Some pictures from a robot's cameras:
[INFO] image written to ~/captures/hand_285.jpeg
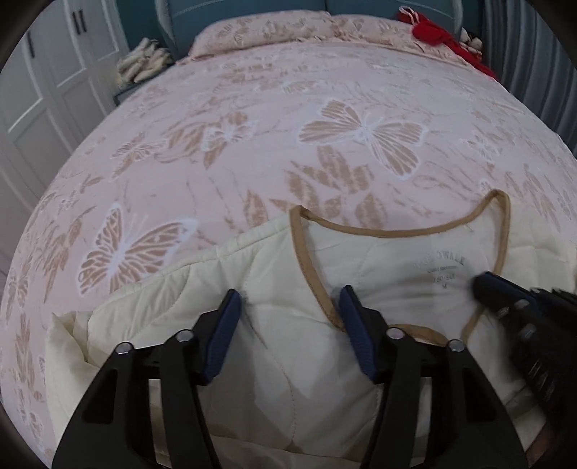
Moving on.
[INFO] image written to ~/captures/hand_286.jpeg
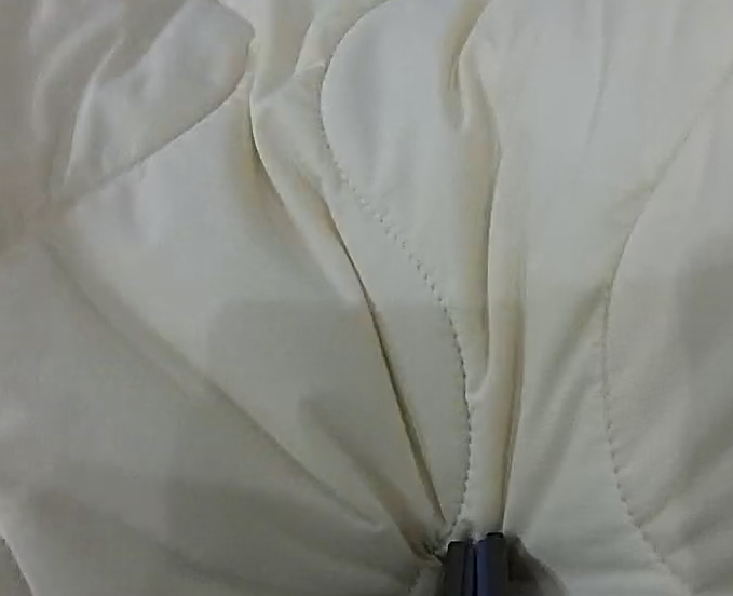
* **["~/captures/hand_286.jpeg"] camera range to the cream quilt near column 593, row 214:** 0.12 metres
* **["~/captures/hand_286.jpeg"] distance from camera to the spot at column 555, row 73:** 0.15 metres
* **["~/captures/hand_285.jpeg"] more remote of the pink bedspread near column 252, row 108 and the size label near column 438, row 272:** the pink bedspread
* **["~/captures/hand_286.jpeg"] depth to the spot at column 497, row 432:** 0.12 metres
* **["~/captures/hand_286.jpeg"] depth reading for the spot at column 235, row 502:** 0.12 metres
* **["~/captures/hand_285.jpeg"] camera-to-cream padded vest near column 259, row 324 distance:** 0.11 metres
